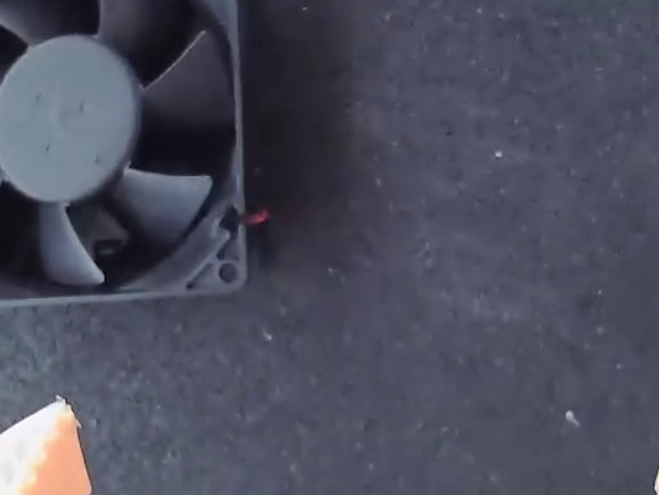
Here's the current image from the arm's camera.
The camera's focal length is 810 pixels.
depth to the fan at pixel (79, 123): 18.9cm
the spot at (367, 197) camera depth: 22.0cm
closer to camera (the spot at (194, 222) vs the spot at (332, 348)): the spot at (194, 222)
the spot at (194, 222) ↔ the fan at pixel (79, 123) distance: 3.9cm
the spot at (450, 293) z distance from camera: 22.2cm
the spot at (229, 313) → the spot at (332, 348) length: 3.0cm
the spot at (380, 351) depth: 22.3cm
